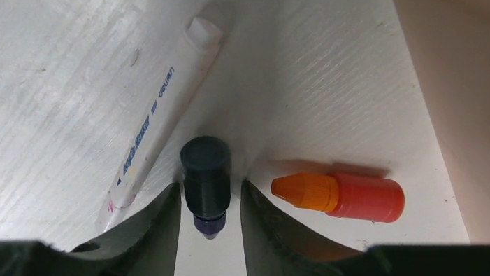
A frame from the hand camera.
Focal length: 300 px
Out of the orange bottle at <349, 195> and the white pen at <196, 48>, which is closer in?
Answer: The white pen, by the look of it.
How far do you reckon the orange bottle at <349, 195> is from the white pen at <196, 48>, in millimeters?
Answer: It's about 90 mm.
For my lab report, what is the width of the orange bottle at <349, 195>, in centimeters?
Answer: Somewhere near 1.9 cm.
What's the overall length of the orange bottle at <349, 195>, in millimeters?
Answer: About 59 mm.
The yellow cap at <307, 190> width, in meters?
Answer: Probably around 0.015 m.
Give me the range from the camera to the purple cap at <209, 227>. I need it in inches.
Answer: 5.7 in, roughly.
